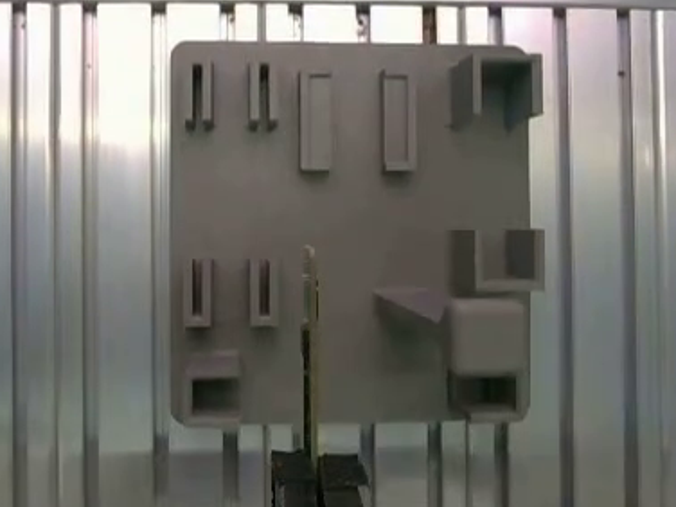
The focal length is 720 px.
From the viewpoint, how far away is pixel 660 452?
1.478 ft

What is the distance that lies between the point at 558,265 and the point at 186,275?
0.220 meters

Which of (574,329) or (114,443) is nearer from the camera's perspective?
(114,443)

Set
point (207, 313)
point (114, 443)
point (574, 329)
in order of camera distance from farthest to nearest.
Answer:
point (574, 329), point (114, 443), point (207, 313)

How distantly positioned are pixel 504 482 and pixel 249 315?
0.181 meters

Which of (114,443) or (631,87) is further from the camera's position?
(631,87)

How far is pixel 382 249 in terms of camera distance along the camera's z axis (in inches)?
16.25

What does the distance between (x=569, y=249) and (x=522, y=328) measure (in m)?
0.173

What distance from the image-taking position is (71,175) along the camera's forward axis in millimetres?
393

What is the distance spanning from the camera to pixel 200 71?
0.378m

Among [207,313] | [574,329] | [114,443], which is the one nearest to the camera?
[207,313]

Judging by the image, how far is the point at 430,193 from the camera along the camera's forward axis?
1.364 feet

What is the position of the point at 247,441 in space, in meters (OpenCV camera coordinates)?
(-0.053, 0.108, 0.413)

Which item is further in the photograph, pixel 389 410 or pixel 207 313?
pixel 389 410

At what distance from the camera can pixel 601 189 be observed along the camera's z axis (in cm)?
44.0

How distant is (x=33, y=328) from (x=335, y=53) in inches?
9.18

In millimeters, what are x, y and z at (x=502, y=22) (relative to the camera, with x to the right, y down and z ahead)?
(98, -138, 428)

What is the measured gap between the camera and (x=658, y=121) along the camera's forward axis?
44.7 cm

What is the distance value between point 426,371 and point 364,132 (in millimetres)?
142

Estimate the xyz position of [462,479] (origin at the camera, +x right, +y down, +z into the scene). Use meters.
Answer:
(0.072, 0.132, 0.433)

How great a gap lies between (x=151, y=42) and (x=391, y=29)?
0.140m

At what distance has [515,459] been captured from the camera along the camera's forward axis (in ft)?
1.435

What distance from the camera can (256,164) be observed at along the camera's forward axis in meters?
0.401
